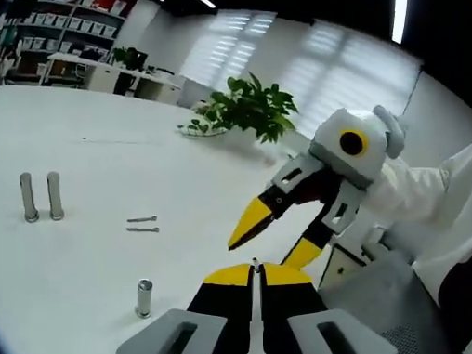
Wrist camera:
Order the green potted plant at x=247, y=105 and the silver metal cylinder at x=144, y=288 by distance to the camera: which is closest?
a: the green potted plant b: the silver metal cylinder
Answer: b: the silver metal cylinder
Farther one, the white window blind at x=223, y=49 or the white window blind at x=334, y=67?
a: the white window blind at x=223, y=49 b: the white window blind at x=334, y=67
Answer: a: the white window blind at x=223, y=49
